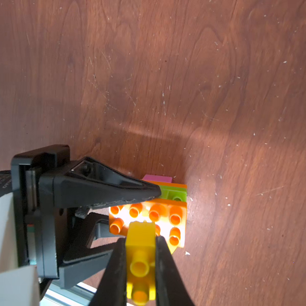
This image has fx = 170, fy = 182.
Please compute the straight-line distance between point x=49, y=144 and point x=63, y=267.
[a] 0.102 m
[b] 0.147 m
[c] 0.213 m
[b] 0.147 m
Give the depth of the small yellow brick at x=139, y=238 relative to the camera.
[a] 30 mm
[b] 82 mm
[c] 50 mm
[b] 82 mm
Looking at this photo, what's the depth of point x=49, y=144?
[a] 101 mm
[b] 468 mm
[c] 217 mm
[c] 217 mm
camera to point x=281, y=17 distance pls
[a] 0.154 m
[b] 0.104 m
[a] 0.154 m
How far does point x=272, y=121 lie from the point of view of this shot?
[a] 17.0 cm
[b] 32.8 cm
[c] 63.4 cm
[a] 17.0 cm
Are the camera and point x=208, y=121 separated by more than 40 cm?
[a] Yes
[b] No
[b] No
